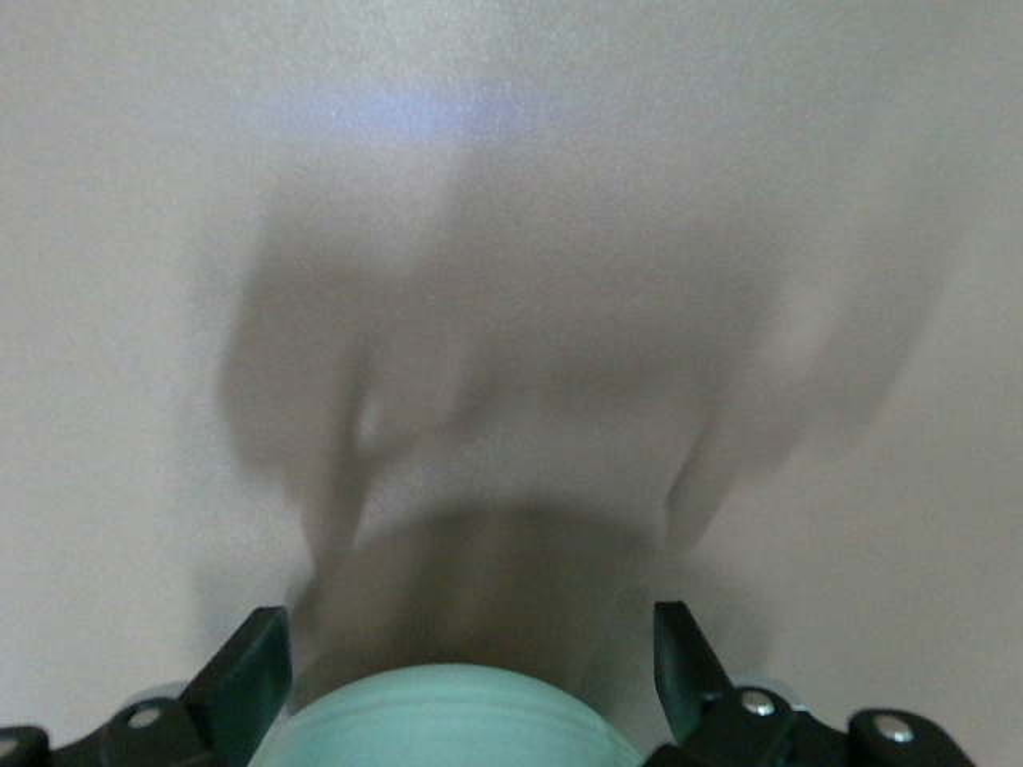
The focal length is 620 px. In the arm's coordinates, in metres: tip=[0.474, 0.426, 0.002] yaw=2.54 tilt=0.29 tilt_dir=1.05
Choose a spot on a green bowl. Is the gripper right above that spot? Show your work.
Green bowl: at (421, 715)
Going straight down, the gripper lands at: (474, 611)
Error right in the picture ≈ -0.011 m
Error up in the picture ≈ 0.000 m
Picture right, in the arm's axes = (cos(yaw), sin(yaw)) = (cos(2.54), sin(2.54)) = (-0.824, 0.566)
Picture up, in the arm's axes = (-sin(yaw), cos(yaw)) = (-0.566, -0.824)
Move = error right × picture right + error up × picture up = -0.011 × (-0.824, 0.566) + 0.000 × (-0.566, -0.824) = (0.009, -0.006) m
Goal = tip + move = (0.474, 0.426) + (0.009, -0.006) = (0.483, 0.420) m
Distance to move = √(0.009² + (-0.006)²) = 0.011 m
Lined up (within 0.02 m)? 0.011 < 0.02, so yes
